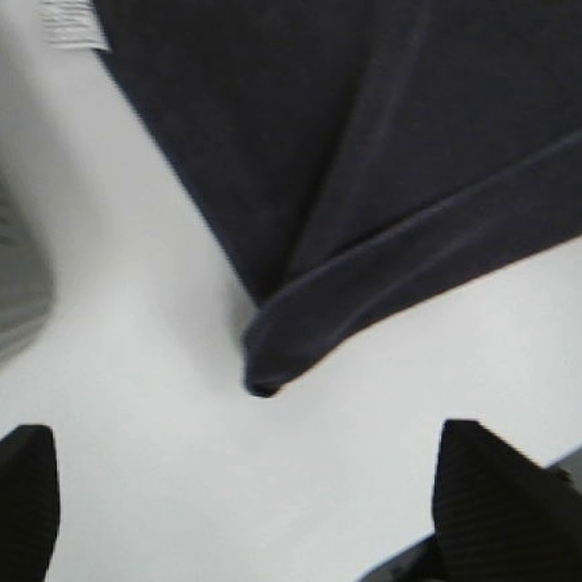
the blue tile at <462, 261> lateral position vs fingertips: not in frame
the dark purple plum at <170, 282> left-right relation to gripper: no dark purple plum in this image
the tag at <71, 23> horizontal side vs hand: left
